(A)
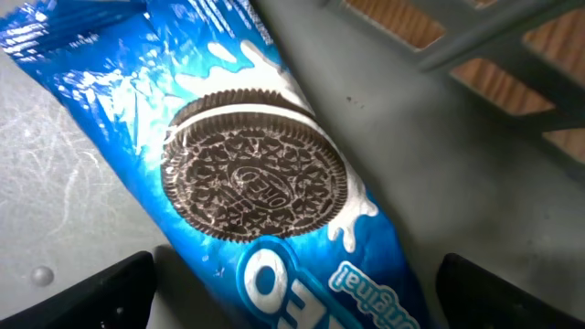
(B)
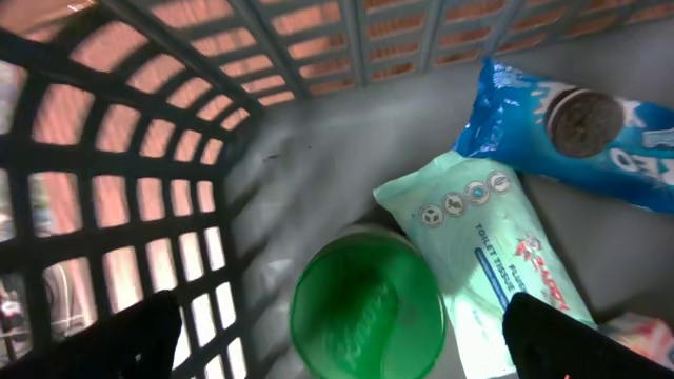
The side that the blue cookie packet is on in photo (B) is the right.
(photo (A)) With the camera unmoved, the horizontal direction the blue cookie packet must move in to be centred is right.
